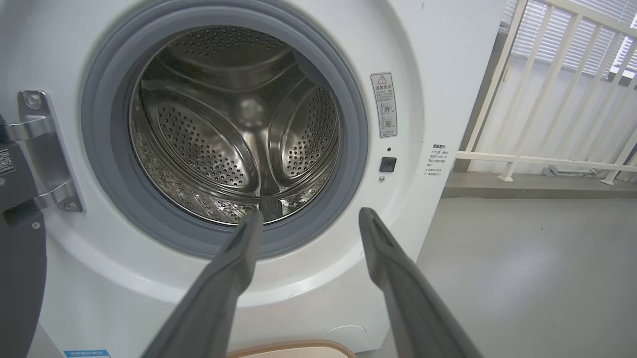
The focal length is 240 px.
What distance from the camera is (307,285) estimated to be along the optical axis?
0.39 meters

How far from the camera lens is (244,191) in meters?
0.68

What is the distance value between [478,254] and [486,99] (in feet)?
2.70

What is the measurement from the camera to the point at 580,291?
738 mm

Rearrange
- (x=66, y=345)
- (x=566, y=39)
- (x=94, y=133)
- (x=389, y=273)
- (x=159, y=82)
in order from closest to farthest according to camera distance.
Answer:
(x=389, y=273) < (x=94, y=133) < (x=66, y=345) < (x=159, y=82) < (x=566, y=39)

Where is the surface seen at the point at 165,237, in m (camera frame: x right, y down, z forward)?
(-0.197, 0.086, 0.318)

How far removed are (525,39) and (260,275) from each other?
158.1 cm

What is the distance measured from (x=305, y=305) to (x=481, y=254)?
2.575 ft

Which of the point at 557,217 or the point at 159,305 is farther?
the point at 557,217

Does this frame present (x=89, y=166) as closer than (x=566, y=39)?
Yes

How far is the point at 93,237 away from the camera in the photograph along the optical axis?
11.71 inches

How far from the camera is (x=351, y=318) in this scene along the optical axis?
1.434 ft

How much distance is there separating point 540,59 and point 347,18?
1.50 metres

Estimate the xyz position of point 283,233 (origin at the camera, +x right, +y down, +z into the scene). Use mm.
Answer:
(-48, 92, 366)

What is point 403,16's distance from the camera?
24.5 centimetres

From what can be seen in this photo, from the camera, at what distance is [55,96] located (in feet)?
0.75

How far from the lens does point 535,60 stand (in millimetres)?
1176

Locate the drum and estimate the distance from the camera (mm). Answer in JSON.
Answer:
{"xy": [234, 129], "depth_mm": 601}

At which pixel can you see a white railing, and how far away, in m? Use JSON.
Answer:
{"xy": [547, 99], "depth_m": 1.238}
